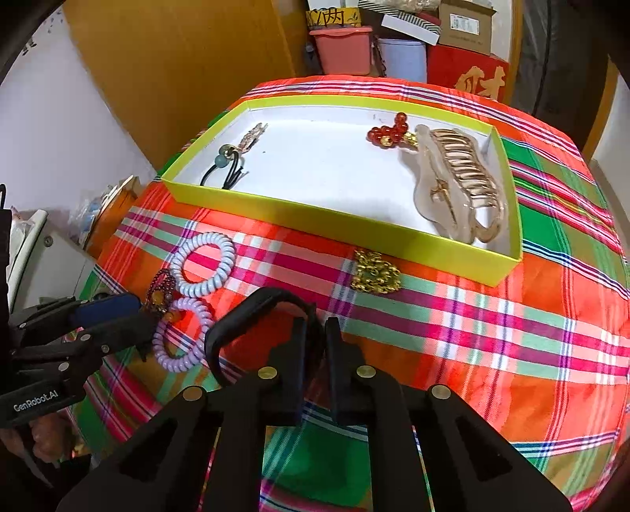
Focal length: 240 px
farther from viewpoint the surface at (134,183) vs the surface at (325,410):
the surface at (134,183)
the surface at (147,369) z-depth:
13.3 centimeters
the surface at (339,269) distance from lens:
14.4 centimeters
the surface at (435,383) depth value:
10.3 centimeters
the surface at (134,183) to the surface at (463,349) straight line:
100.3 centimeters
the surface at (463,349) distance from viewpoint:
10.7 centimeters
